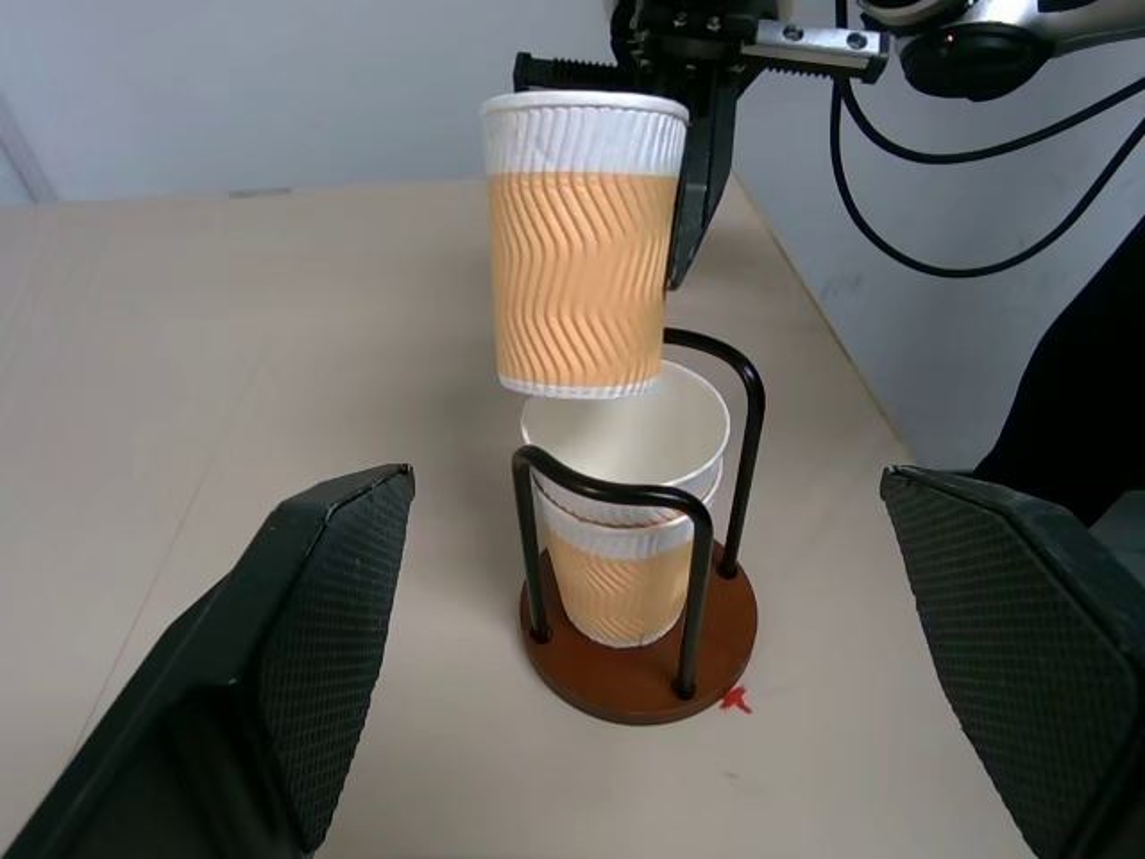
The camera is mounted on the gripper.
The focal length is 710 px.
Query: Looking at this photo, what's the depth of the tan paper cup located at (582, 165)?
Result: 19.2 cm
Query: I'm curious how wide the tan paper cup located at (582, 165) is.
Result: 5.3 cm
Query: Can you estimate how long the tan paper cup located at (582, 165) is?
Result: 8.5 cm
